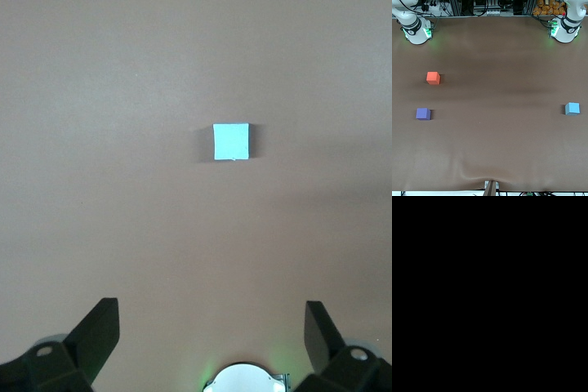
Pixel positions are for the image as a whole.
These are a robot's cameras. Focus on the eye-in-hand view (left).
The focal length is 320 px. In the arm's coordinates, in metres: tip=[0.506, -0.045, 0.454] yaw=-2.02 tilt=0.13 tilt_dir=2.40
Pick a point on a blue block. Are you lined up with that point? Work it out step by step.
Blue block: pixel (231, 141)
Going straight down, the gripper lands at: (235, 182)
Gap right in the image ≈ -0.004 m
Gap up in the image ≈ 0.079 m
Image right, in the arm's axes = (cos(yaw), sin(yaw)) = (cos(-2.02), sin(-2.02)) = (-0.434, -0.901)
Image up, in the arm's axes = (-sin(yaw), cos(yaw)) = (0.901, -0.434)
Move = gap right × image right + gap up × image up = -0.004 × (-0.434, -0.901) + 0.079 × (0.901, -0.434) = (0.073, -0.031) m
Target = tip + move = (0.506, -0.045) + (0.073, -0.031) = (0.579, -0.076) m
Length of the move = √(0.073² + (-0.031)²) = 0.079 m
Lined up (within 0.02 m)? 0.079 ≥ 0.02, so no
